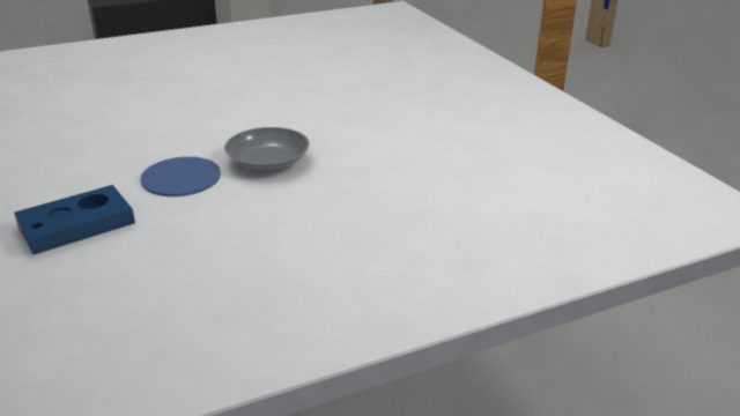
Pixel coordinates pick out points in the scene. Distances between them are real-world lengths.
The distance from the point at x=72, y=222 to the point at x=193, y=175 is 166 mm.
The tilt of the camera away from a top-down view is 59 deg.
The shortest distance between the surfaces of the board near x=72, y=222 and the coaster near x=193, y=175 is 35 mm.
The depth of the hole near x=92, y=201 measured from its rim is 14 mm.
